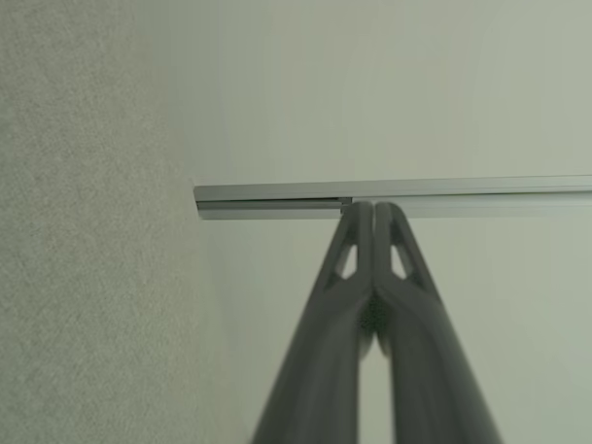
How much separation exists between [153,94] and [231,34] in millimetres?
329

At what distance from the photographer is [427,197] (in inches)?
29.19

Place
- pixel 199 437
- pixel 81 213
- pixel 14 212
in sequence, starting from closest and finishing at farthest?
pixel 14 212 < pixel 81 213 < pixel 199 437

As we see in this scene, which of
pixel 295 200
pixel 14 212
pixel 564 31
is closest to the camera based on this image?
pixel 14 212

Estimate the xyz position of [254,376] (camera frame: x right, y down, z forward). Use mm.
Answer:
(-75, 298, 986)

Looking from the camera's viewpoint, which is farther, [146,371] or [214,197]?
[214,197]

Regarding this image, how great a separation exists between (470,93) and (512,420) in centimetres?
69.6

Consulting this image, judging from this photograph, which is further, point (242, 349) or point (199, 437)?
point (242, 349)

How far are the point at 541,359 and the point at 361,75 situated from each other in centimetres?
64.1

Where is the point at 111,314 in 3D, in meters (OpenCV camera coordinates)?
(-0.106, 0.053, 0.310)

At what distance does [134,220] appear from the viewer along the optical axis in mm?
340

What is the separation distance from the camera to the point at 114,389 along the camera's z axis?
0.314 m

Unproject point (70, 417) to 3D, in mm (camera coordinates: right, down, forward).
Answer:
(-112, 98, 273)

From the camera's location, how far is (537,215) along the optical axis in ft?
2.374

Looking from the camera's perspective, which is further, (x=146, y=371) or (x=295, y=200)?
(x=295, y=200)

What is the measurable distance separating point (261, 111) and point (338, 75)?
128 mm

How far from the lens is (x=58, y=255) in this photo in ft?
0.862

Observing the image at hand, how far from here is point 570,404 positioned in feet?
2.988

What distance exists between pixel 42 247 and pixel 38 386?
0.212 feet

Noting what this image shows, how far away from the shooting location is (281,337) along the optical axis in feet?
3.030

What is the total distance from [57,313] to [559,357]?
0.883m

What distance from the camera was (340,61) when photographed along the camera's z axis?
656 mm

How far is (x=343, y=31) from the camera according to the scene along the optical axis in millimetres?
636
